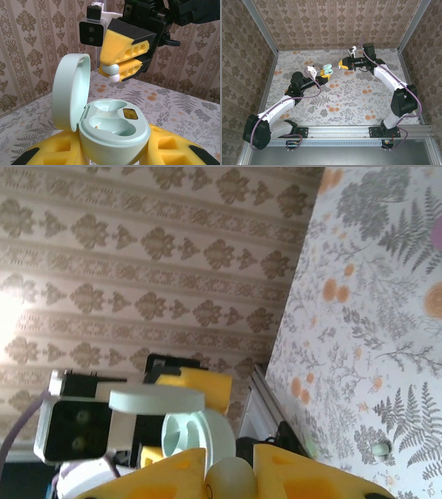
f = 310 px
The 3D distance between the pale earbud at pixel 229,493 and point 196,267 comes to 25.8 inches.
The distance of point 292,465 from point 312,404 is about 20.1 inches.
From the lens, the pale earbud at pixel 229,493 is about 3.1 inches away.
Out of point 292,465 and point 196,267, closest to the camera is point 292,465.
From point 284,206 to point 323,188 it is 4.3 inches.
The camera sees point 312,404 at a depth of 21.8 inches.
